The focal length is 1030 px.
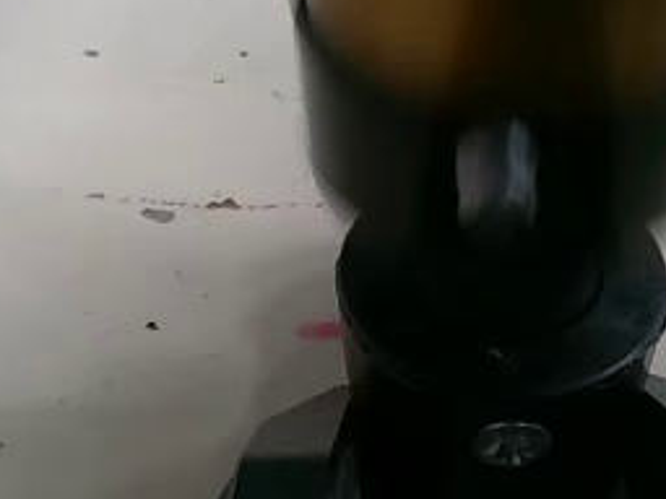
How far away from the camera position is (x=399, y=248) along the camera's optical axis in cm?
8.0

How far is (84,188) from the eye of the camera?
0.448ft

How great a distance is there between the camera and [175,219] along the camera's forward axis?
0.430ft

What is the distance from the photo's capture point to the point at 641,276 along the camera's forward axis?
0.08 m

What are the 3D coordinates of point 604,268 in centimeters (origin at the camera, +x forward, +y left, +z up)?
(8.2, -2.2, -0.2)

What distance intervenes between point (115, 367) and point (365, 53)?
6.2 cm

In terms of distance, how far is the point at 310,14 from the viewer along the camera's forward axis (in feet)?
0.23

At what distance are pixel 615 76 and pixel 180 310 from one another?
0.07 metres

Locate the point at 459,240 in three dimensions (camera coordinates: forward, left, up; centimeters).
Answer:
(7.3, -0.9, 0.1)

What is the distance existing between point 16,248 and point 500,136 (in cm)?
8.1

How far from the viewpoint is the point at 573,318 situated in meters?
0.08

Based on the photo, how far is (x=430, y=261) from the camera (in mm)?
77

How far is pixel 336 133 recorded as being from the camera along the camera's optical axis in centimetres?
7.5

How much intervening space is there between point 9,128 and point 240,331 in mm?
53

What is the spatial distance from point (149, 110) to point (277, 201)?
28 mm

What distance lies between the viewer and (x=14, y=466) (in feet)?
0.35

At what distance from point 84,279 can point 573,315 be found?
6.7 centimetres

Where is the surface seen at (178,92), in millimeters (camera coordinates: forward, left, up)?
(152, 22, 23)
